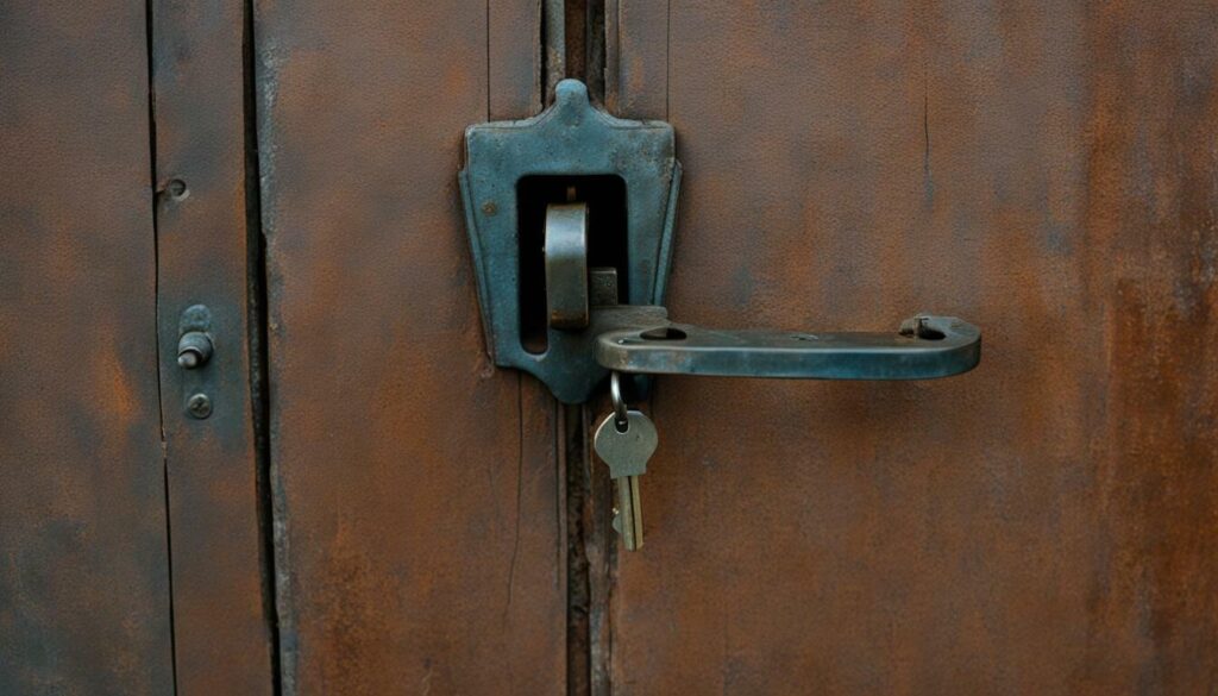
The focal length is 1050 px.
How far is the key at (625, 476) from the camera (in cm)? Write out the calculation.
Opposite edges: (644, 414), (625, 547)
Physical size ≈ 7.2 cm
Size in pixels = √((644 − 625)² + (547 − 414)²) = 134 px
Distance from the camera = focal length × physical size ÷ size in pixels = 1050 × 7.2 ÷ 134 = 56.4 cm
